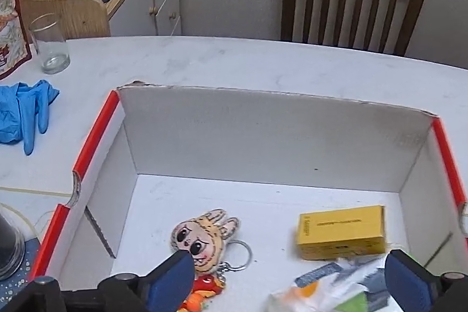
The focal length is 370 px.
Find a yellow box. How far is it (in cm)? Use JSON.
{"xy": [350, 231], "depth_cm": 29.1}
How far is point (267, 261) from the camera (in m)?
0.315
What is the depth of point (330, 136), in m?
0.325
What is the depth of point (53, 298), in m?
0.077
